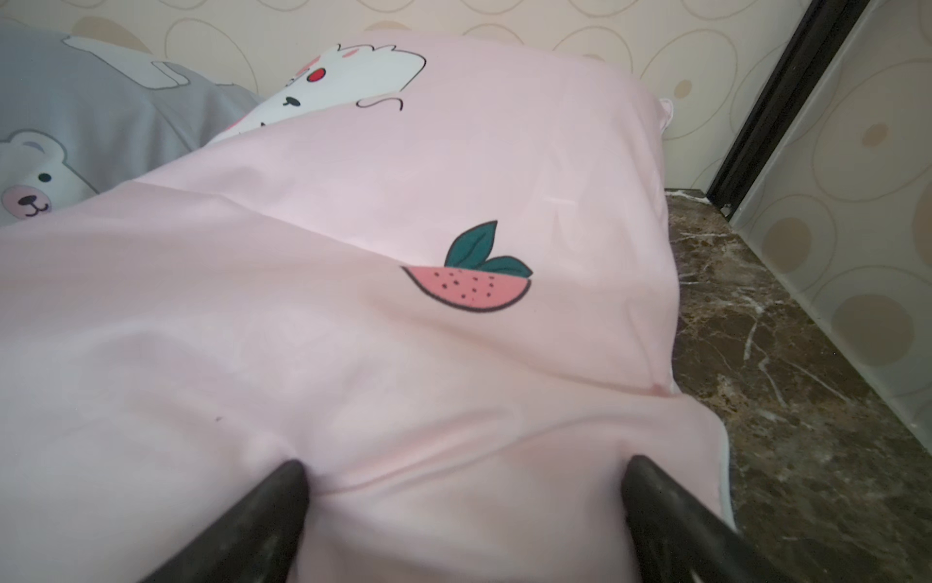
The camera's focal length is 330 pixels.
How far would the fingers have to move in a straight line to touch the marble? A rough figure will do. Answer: 240 millimetres
